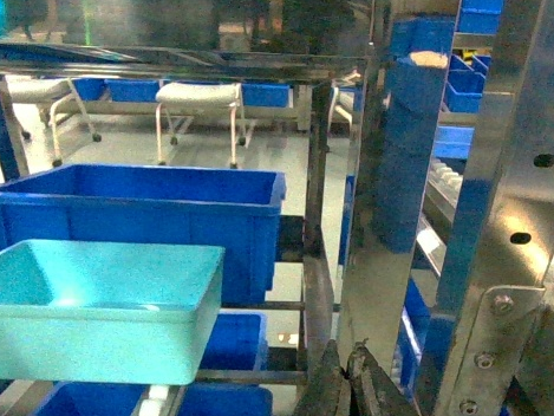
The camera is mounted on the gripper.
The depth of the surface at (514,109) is 25 cm.
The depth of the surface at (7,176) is 106 cm.
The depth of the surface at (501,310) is 30 cm.
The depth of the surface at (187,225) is 76 cm.
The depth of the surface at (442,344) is 33 cm.
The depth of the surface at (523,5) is 24 cm.
